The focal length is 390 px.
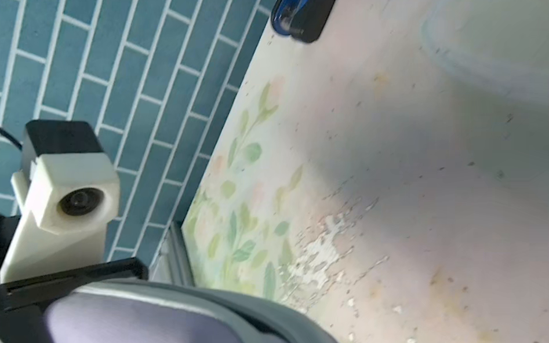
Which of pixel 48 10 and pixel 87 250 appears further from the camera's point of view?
pixel 48 10

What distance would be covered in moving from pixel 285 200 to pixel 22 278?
0.904 feet

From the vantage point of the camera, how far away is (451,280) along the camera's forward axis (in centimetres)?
25.3

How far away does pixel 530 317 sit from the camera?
0.689 feet

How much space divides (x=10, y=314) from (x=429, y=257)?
0.248 metres

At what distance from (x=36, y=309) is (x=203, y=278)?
1.285ft

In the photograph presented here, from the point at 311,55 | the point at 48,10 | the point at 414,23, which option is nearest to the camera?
the point at 414,23

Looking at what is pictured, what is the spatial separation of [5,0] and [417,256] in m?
0.564

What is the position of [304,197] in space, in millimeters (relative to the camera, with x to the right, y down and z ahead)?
(31, 27, 407)

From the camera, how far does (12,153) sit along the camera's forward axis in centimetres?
59.2

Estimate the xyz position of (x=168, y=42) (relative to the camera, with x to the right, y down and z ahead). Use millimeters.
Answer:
(-160, -180, 602)

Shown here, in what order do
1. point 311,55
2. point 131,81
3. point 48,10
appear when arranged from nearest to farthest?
point 311,55 → point 48,10 → point 131,81

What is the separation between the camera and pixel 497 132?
25.3 centimetres

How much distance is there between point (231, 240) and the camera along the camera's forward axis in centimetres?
52.3

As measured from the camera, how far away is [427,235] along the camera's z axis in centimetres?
27.6

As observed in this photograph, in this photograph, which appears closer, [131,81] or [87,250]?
[87,250]

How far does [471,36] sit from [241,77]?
1.416ft

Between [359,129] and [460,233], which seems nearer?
[460,233]

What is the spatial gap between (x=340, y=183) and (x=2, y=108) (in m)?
0.500

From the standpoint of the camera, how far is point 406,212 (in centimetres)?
29.6

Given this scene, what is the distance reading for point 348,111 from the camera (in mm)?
380

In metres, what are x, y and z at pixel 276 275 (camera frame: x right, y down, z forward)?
(0.002, 0.105, 0.413)

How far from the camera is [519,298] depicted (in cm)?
21.7
